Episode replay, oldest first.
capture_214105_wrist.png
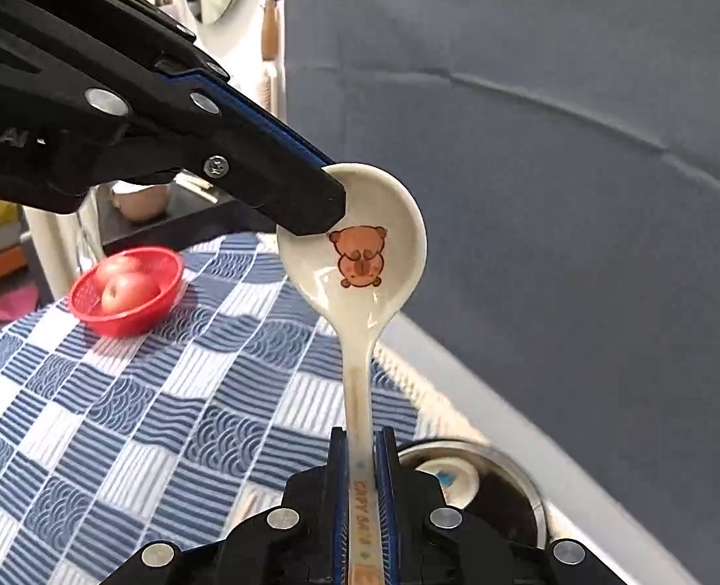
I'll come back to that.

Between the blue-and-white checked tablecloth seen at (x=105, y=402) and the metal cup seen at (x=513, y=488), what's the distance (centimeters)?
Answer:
Approximately 42.8 cm.
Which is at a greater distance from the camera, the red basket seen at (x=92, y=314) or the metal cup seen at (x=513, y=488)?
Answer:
The red basket.
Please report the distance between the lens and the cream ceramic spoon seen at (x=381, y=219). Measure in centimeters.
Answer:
Approximately 11.5 cm.
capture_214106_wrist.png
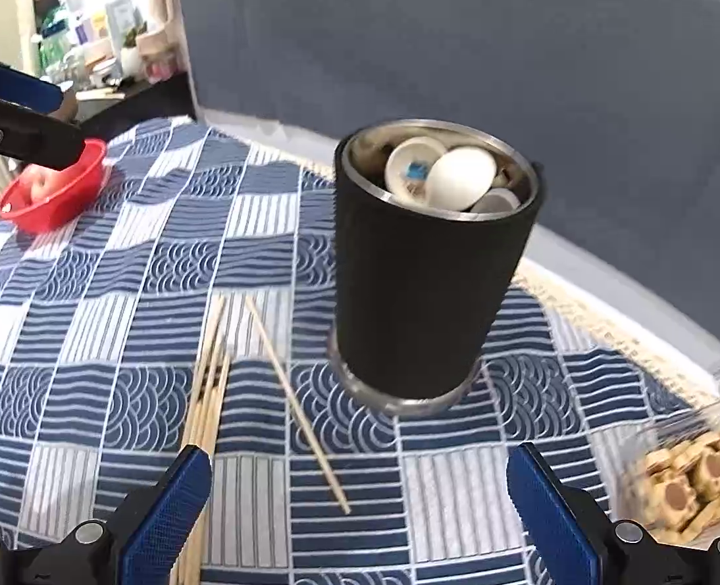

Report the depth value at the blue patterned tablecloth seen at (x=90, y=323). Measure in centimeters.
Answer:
Approximately 31.4 cm.
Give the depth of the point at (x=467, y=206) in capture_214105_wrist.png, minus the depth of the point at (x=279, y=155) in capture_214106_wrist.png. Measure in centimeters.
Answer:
-12.3 cm.
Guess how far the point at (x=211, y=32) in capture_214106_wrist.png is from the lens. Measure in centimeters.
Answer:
Approximately 52.8 cm.
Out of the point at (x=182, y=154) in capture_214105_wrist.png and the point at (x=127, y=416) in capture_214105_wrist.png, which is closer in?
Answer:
The point at (x=182, y=154) in capture_214105_wrist.png.
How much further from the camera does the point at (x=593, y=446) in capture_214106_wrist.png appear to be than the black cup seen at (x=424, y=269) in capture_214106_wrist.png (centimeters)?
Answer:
Approximately 6.6 cm.
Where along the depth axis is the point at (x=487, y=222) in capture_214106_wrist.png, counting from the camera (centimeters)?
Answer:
Approximately 16.0 cm.
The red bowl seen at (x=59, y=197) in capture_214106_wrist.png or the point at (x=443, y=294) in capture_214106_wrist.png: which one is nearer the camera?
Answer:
The point at (x=443, y=294) in capture_214106_wrist.png.
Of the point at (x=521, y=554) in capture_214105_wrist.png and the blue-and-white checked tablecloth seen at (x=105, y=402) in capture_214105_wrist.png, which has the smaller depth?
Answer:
The point at (x=521, y=554) in capture_214105_wrist.png.
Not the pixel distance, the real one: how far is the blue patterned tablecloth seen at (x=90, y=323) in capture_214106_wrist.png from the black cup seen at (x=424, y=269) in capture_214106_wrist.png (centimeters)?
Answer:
Approximately 30.9 cm.
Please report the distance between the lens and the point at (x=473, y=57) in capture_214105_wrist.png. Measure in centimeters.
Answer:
Approximately 31.1 cm.
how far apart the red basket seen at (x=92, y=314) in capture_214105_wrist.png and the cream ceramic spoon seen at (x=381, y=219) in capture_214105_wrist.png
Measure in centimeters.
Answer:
Approximately 52.1 cm.
